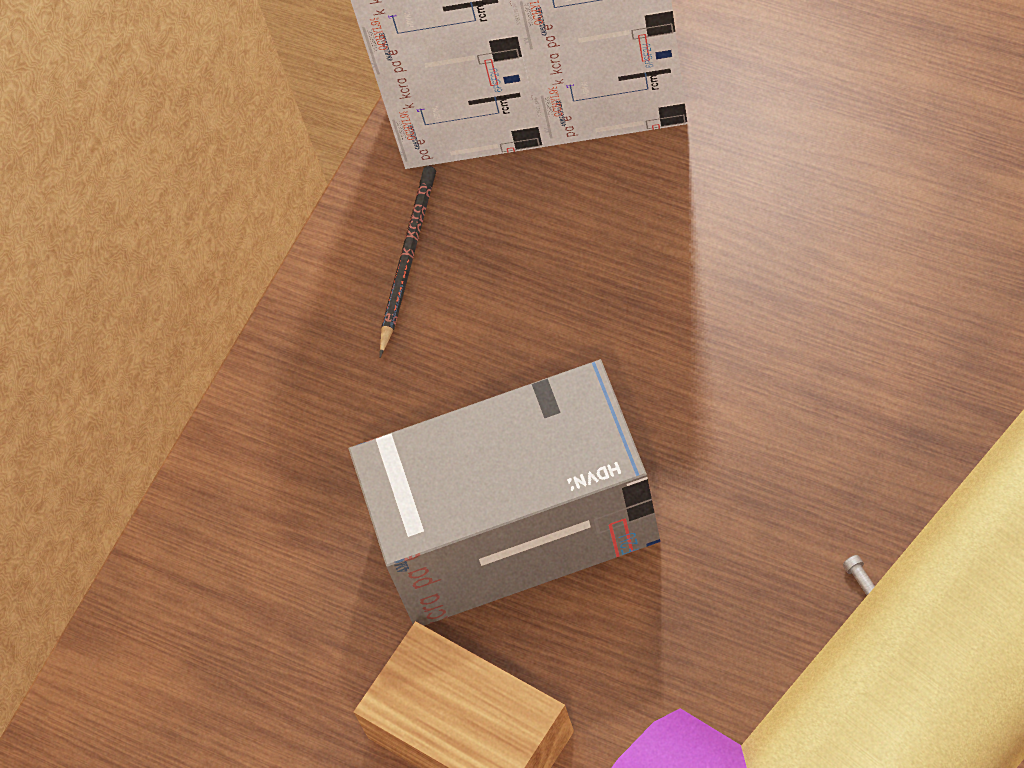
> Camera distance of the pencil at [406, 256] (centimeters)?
Somewhere near 123.6 cm.
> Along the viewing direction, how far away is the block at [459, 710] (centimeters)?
Around 107.6 cm.
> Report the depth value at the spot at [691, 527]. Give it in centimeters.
That's 114.4 cm.
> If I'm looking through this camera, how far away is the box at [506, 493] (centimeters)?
I'd say 108.2 cm.
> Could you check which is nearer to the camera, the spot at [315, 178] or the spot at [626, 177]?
Looks like the spot at [626, 177].
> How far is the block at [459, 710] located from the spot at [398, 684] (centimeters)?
Just about 3.3 cm.
